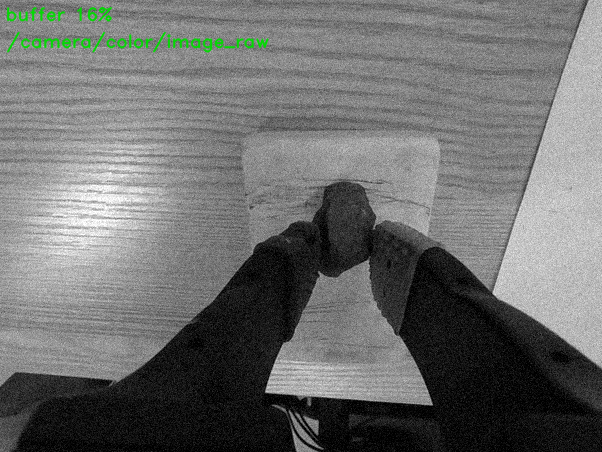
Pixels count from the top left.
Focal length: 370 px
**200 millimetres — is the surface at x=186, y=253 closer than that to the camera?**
yep

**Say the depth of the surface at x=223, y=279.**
It's 160 millimetres away.

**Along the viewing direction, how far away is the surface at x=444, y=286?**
102 millimetres from the camera.

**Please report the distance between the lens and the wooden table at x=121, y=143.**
The camera is 132 millimetres from the wooden table at x=121, y=143.

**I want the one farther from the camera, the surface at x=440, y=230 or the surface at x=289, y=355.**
The surface at x=289, y=355, by depth.

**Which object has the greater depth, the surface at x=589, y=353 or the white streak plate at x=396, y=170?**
I'd go with the surface at x=589, y=353.

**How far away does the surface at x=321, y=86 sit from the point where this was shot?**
Looks like 116 millimetres.

